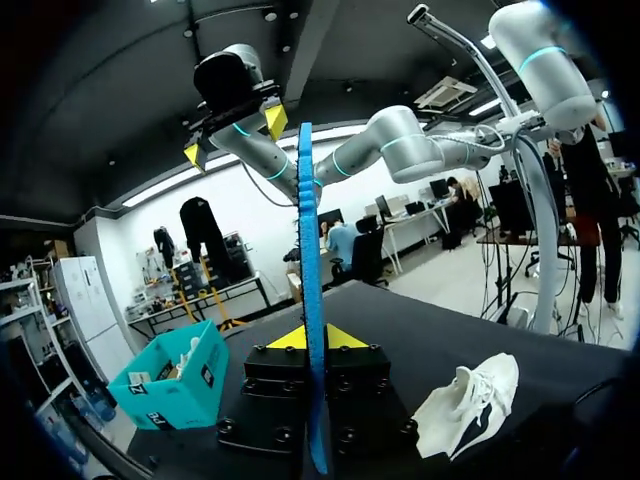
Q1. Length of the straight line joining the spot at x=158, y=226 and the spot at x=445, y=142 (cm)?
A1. Approximately 377.5 cm.

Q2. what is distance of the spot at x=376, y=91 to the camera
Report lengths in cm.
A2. Approximately 319.2 cm.

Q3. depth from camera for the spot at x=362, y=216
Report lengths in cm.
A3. Approximately 365.6 cm.

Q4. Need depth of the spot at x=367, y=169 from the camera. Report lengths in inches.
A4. Approximately 145.7 in.

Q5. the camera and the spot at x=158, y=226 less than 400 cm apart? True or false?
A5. True.

